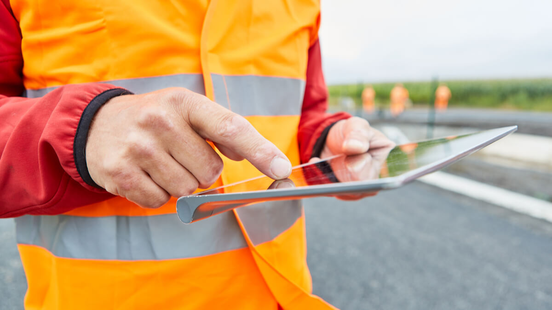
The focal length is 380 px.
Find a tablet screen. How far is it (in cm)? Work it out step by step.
Position in the image: (367, 163)
Opposite edges: (197, 194), (504, 130)
Apparent size = sqrt((504 - 197)**2 + (194 - 130)**2) = 314 px
Actual size ~ 24.9 cm
Depth = focal length * actual size / apparent size = 380 * 24.9 / 314 = 30.1 cm
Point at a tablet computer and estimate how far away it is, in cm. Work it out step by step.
Position in the image: (342, 175)
Opposite edges: (176, 208), (516, 128)
Apparent size = sqrt((516 - 176)**2 + (208 - 128)**2) = 349 px
Actual size ~ 23.8 cm
Depth = focal length * actual size / apparent size = 380 * 23.8 / 349 = 25.9 cm
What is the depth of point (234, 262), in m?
0.383
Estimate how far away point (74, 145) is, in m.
0.273
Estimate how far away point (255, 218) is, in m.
0.396
